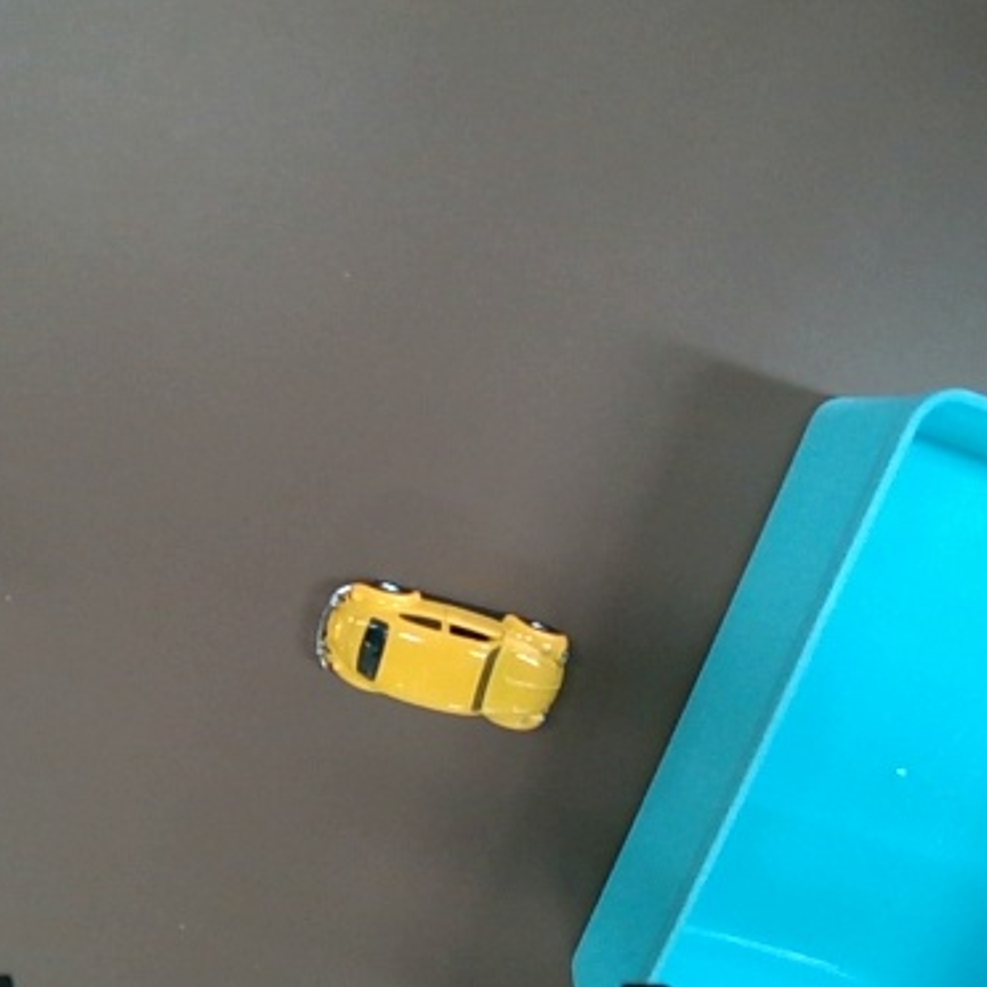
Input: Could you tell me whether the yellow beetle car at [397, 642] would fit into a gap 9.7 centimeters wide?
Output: Yep.
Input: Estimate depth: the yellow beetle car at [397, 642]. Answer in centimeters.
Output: Approximately 43.5 centimeters.
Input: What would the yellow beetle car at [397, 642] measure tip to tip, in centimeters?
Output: close to 10.8 centimeters
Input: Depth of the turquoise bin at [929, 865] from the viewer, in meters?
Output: I'd say 0.495 meters.
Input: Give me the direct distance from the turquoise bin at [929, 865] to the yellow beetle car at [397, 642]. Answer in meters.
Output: Straight line: 0.286 meters.
